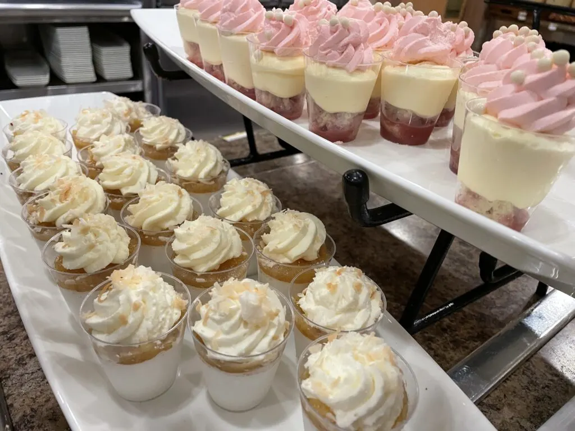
What's the depth of the dessert cup rim seen at x=147, y=342 in this frame in centimeters? Round it. Format: JSON
Answer: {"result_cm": 29}
What's the depth of the surface at x=351, y=41 in this frame in centimeters? Round it. Format: JSON
Answer: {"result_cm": 33}
What's the depth of the white whipped cream swirl seen at x=136, y=307 in this frame in centimeters? Round it. Format: JSON
Answer: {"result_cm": 30}
What's the depth of the surface at x=382, y=367 in this frame in centimeters? Round it. Format: JSON
Answer: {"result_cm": 27}
What's the depth of the clear plastic dessert cup seen at x=142, y=357 in this frame in centimeters? Round it. Format: JSON
Answer: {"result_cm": 30}
What's the depth of the coconut cream dessert cup seen at x=137, y=330 in this frame in centimeters? Round it. Format: JSON
Answer: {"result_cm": 30}
The surface at x=477, y=138 closer than the surface at x=341, y=283? Format: JSON
Answer: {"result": true}
